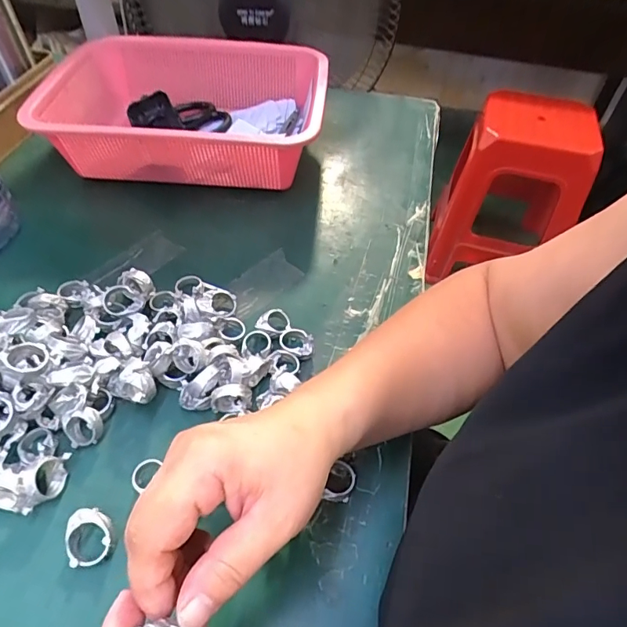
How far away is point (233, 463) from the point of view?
0.662 feet

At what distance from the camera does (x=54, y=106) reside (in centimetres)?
48.4

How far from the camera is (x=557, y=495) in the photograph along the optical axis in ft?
0.55

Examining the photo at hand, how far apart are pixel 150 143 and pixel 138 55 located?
193mm

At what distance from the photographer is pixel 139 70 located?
0.57 m

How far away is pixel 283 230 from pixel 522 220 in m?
1.39

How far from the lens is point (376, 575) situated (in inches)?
11.00

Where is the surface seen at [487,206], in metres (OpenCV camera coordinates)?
(0.562, -0.346, 1.478)

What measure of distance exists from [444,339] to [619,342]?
136 mm

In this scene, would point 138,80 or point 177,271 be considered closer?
point 177,271

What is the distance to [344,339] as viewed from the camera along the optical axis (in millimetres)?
395

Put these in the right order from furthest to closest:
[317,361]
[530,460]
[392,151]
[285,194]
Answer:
1. [392,151]
2. [285,194]
3. [317,361]
4. [530,460]

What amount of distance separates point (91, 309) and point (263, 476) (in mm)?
257

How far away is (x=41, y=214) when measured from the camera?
0.49 m

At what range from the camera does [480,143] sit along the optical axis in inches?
47.30

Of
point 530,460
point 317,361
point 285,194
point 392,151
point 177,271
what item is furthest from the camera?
point 392,151

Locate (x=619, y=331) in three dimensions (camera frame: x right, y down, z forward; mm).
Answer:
(121, 7, 180)

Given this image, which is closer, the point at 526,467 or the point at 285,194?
the point at 526,467

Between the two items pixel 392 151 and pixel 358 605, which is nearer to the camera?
pixel 358 605

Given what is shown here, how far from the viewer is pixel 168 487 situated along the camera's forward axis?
0.19 metres

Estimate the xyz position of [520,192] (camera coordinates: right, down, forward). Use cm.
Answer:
(63.5, -37.3, 140.4)

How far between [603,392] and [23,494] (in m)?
0.32

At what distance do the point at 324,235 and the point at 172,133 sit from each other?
17.4cm
